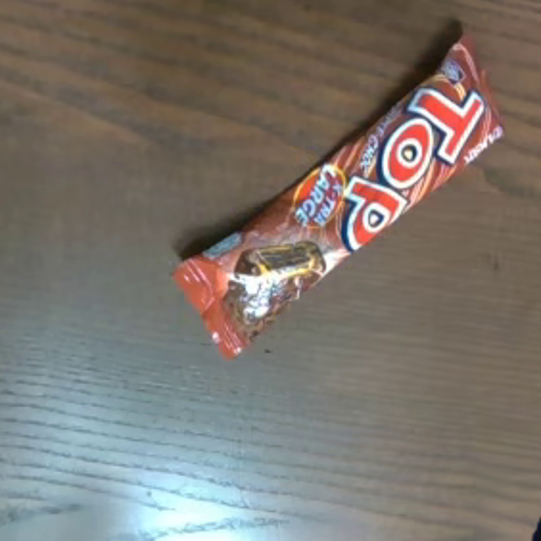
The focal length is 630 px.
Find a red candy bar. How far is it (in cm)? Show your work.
Location: (261, 267)
Endpoints: (202, 315), (486, 86)
Apparent size = √((486 - 202)² + (315 - 86)²) = 365 px
True size ≈ 16.8 cm
Distance = focal length · true size / apparent size = 630 · 16.8 / 365 = 29.0 cm
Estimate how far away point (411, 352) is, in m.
0.320
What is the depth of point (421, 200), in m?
0.309
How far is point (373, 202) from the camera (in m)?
0.281
